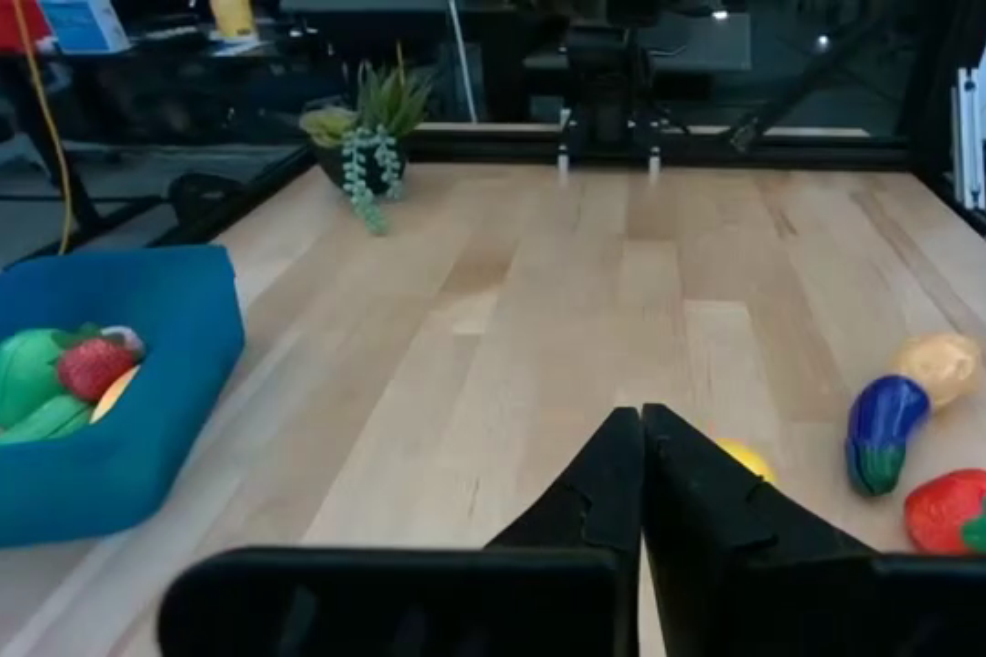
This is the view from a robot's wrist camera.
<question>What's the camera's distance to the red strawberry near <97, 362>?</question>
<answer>12.3 inches</answer>
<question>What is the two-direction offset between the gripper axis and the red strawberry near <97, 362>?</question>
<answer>10.5 inches to the left / 2.6 inches down</answer>
